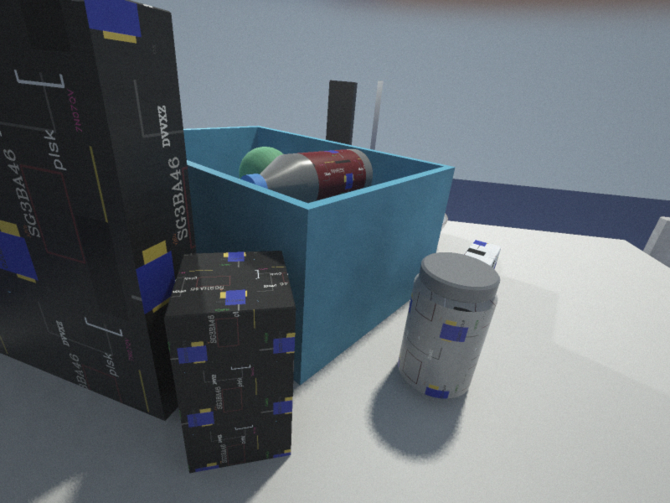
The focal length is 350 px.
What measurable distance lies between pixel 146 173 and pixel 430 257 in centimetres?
22.6

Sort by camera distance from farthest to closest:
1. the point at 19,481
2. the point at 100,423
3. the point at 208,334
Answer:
the point at 100,423 → the point at 19,481 → the point at 208,334

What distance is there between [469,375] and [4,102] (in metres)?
0.380

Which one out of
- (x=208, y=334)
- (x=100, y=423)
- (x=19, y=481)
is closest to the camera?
(x=208, y=334)

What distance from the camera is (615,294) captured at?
52.4cm

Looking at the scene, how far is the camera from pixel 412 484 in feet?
0.818

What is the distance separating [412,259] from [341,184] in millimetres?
125

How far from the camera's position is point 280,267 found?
0.245 meters

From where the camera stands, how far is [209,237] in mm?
352

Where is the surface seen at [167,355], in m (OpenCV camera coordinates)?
(-0.126, 0.078, 0.264)

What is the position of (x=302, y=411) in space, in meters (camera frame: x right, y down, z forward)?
(-0.027, 0.135, 0.298)

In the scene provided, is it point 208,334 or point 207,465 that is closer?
point 208,334

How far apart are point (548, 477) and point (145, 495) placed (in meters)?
0.285

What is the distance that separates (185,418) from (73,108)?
7.46 inches

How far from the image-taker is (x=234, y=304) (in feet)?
0.661

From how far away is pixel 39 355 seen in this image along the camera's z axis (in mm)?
305

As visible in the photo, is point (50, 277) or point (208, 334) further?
point (50, 277)

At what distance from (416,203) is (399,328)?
14.6 cm

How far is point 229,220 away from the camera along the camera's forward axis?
12.61 inches

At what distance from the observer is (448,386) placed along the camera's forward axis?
307 millimetres

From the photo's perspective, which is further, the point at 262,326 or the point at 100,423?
the point at 100,423

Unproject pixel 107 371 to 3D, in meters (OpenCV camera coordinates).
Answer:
(-0.180, 0.095, 0.278)

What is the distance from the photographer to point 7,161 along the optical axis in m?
0.219
